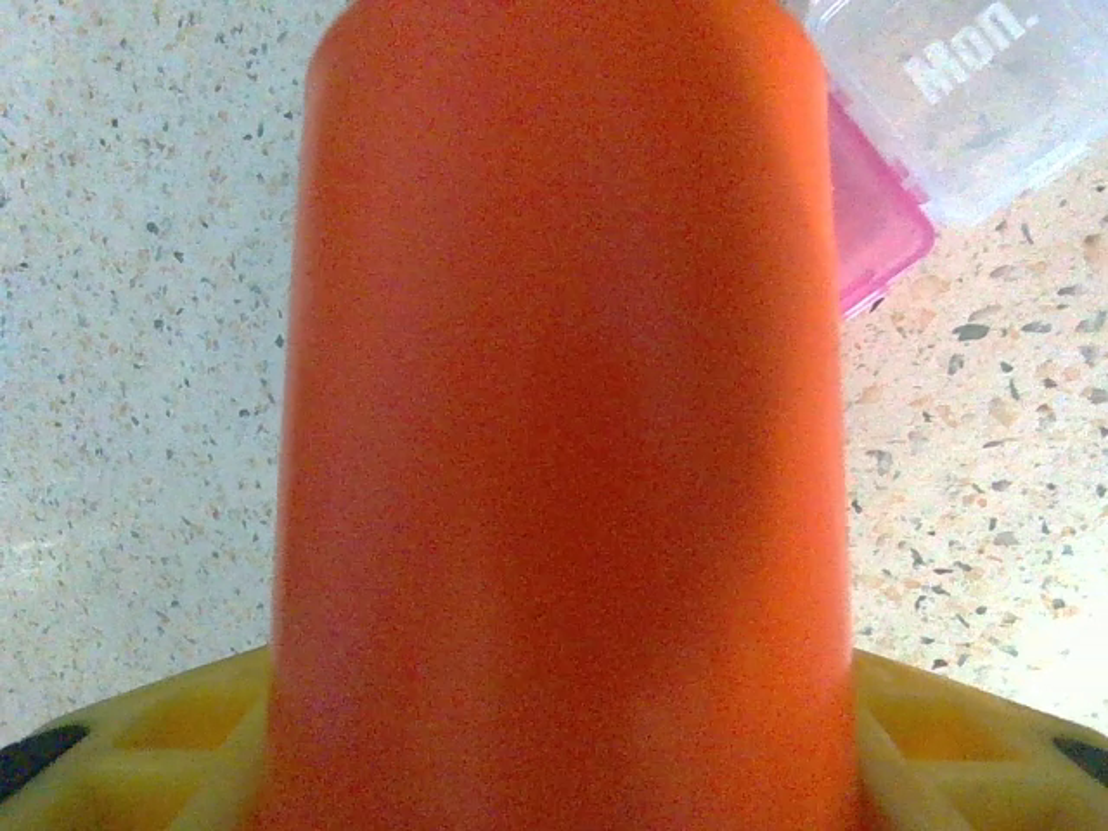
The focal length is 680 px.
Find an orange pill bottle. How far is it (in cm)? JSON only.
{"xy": [554, 399], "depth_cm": 5.2}
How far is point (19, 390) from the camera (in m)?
0.226
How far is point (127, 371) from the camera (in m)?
0.202
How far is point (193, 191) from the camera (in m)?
0.178
